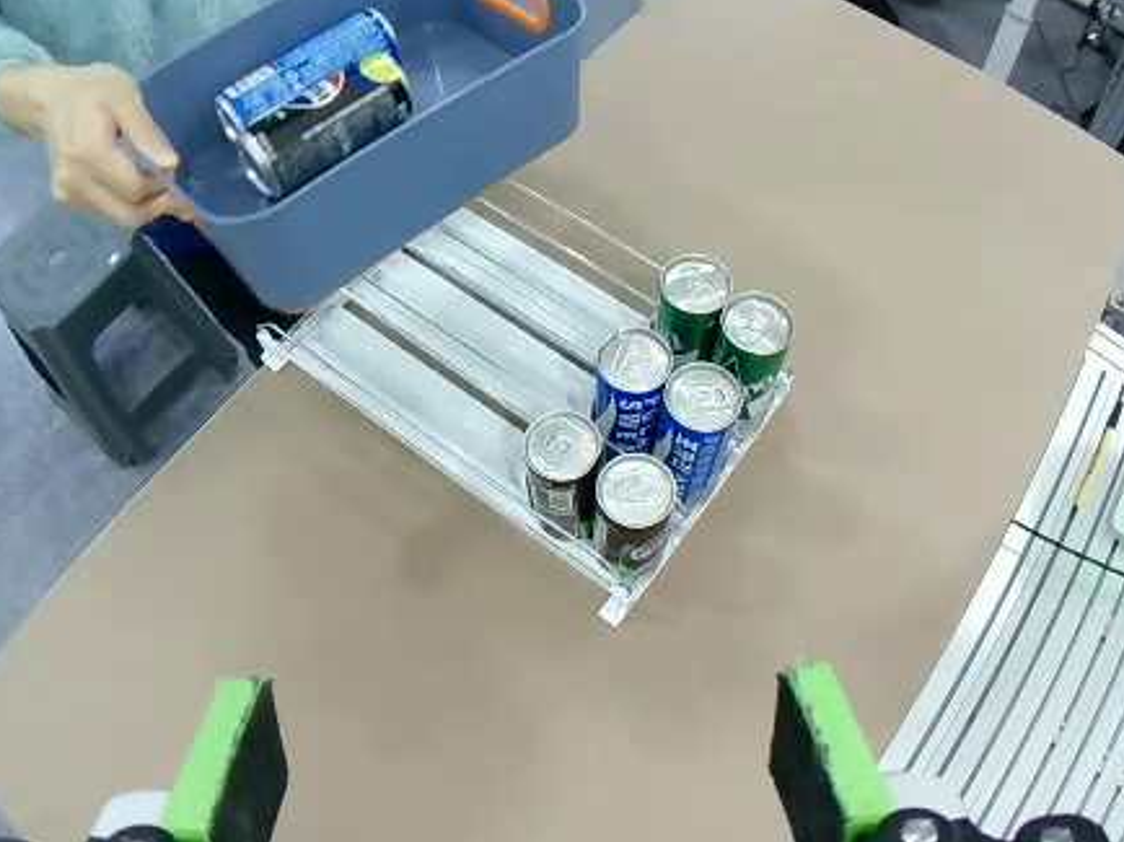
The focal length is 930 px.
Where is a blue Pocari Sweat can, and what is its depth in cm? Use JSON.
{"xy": [633, 366], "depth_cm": 61.6}
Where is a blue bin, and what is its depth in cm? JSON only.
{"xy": [488, 29], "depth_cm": 71.6}
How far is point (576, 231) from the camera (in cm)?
84.4
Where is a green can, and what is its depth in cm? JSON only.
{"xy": [695, 286], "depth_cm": 64.6}
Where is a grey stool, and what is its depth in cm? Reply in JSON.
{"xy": [68, 273], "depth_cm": 145.9}
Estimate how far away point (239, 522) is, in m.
0.73
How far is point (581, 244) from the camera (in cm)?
83.8
